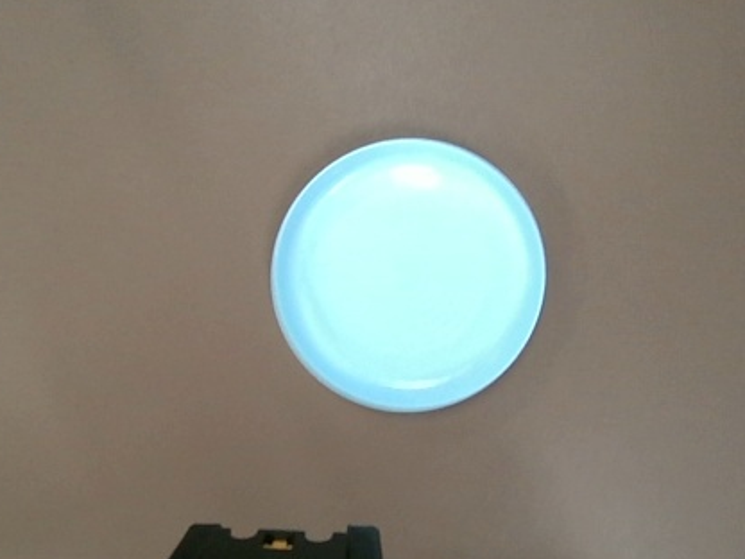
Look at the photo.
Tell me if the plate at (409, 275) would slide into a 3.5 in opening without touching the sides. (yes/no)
no

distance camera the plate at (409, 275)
19 in

